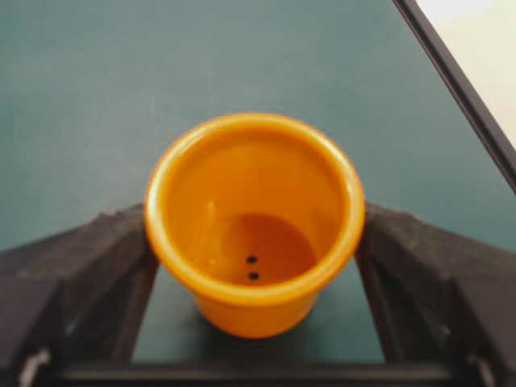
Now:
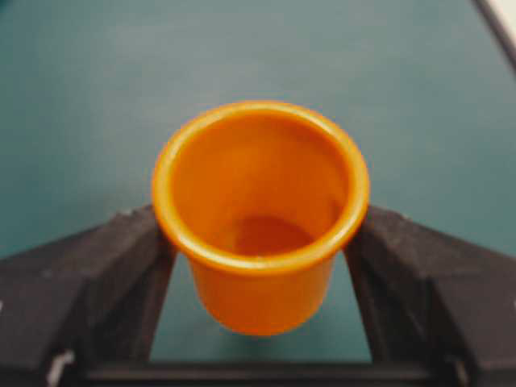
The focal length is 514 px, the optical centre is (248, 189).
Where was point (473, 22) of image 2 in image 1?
[397, 32]
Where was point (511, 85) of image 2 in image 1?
[441, 99]
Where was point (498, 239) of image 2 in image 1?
hidden
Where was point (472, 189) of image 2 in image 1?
hidden
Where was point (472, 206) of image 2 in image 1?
hidden
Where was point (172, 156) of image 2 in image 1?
moved
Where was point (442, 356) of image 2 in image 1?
on the gripper
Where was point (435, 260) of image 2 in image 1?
on the gripper
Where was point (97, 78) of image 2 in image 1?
out of view
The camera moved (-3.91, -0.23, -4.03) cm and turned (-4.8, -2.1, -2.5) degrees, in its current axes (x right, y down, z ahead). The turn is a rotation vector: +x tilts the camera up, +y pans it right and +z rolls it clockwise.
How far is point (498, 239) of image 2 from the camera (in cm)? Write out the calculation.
In image 1: hidden, so can't triangulate
Depth by eye: about 23.5 cm
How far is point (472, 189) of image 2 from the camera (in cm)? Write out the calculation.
In image 1: hidden, so can't triangulate
Depth by eye: about 24.5 cm
